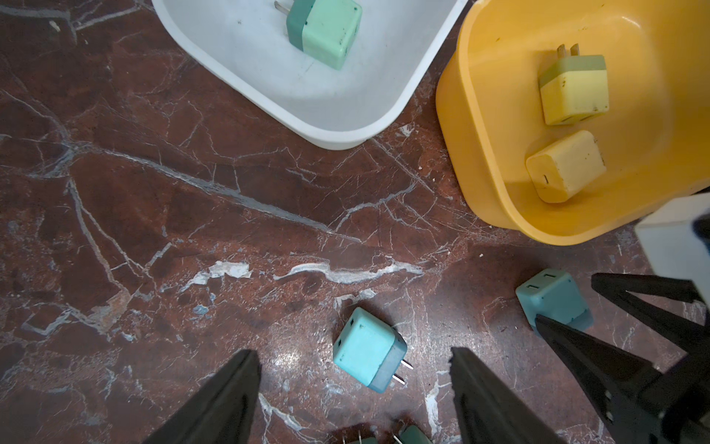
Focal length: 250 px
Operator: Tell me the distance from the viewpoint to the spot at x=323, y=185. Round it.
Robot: 21 centimeters.
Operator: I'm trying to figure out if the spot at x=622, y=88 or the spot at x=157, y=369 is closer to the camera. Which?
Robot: The spot at x=157, y=369.
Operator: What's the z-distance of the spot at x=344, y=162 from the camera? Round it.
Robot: 21 centimeters.
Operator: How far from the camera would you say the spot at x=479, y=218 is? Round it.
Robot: 22 centimeters.
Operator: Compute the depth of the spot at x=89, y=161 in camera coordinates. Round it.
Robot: 19 centimeters.
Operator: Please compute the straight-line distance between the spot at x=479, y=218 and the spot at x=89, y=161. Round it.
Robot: 32 centimeters.
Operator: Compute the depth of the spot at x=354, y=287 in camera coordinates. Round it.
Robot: 21 centimeters.
